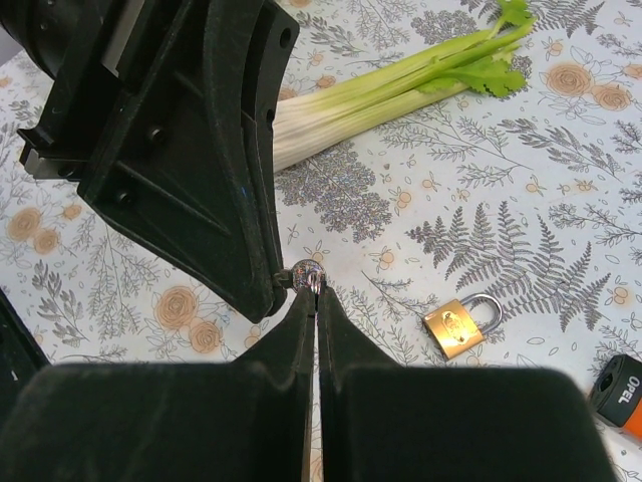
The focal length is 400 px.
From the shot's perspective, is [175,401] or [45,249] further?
[45,249]

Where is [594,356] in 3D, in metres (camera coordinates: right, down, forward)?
(0.198, 0.081, 0.282)

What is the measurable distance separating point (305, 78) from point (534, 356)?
0.347 meters

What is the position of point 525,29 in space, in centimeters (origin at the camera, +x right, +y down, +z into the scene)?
(19.4, -20.6, 37.2)

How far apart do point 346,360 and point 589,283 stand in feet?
0.982

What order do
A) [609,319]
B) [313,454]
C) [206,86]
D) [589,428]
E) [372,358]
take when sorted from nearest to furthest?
[589,428], [372,358], [313,454], [206,86], [609,319]

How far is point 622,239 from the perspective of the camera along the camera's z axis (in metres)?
0.310

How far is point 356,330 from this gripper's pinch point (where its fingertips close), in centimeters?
5.0

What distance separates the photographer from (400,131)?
38.4 centimetres

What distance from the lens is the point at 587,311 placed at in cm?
29.5

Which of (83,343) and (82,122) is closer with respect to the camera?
(82,122)

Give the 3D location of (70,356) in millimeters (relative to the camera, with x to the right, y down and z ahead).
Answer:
(-226, 100, 351)

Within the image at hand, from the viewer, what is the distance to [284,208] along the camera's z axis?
372 mm

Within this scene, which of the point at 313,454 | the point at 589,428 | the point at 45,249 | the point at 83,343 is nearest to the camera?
the point at 589,428

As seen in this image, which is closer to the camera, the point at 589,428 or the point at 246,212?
the point at 589,428

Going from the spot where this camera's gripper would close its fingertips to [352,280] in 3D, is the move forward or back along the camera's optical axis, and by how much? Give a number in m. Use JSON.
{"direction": "forward", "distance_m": 0.185}

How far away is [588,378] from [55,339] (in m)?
0.444

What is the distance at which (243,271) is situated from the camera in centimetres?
15.3

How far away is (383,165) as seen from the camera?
1.223 feet

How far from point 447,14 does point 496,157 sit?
0.629ft

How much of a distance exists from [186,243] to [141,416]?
0.133 m

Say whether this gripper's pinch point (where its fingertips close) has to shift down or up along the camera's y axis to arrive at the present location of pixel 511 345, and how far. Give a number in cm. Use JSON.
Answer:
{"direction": "down", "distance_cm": 5.6}

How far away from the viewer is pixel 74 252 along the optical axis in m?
0.394

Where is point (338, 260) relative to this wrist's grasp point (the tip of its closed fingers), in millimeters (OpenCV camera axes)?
(16, -6, 194)

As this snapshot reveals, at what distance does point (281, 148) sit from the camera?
1.186 ft

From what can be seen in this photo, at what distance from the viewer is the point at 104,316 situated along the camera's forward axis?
0.361 m

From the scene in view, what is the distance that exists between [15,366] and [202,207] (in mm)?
341
